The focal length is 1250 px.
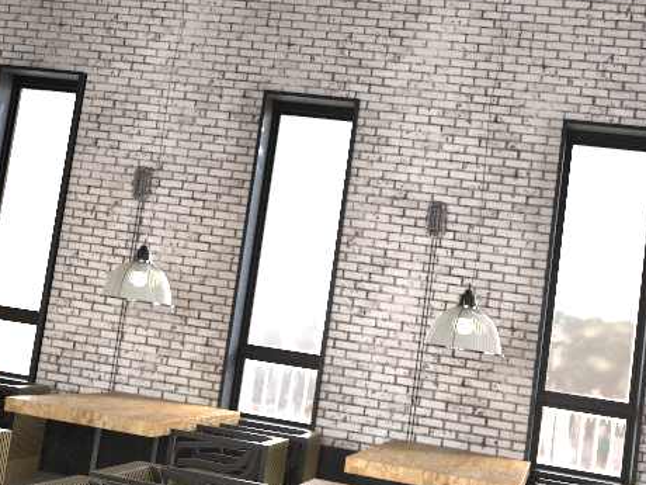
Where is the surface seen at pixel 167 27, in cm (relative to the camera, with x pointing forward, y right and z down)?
(1048, -132, -183)

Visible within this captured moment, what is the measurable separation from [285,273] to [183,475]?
4.63 m

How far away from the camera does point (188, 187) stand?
1030 centimetres

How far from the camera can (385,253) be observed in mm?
9949

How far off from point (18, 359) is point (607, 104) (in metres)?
5.35

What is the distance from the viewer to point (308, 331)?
406 inches

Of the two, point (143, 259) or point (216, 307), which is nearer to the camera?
point (143, 259)

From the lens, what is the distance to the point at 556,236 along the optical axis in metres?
9.93

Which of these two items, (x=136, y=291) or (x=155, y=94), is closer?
(x=136, y=291)

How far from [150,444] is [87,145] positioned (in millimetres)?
2562

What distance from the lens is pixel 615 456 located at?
9.77m

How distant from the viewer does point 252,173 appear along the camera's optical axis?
1014cm

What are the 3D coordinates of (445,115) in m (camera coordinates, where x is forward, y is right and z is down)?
(9.96, 0.97, -1.01)

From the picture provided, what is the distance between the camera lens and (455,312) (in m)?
8.22

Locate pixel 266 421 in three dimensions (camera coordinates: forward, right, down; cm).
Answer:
(1022, -47, 144)

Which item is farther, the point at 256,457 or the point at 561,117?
the point at 561,117

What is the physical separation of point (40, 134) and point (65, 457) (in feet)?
9.31

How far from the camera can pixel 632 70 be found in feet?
31.9

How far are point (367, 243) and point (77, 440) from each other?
2.87 m

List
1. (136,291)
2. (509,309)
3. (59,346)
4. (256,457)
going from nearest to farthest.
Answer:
(256,457) < (136,291) < (509,309) < (59,346)

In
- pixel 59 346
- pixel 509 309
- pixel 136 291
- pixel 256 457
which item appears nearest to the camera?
pixel 256 457

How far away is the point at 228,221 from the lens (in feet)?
33.5

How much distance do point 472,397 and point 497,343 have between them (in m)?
1.57
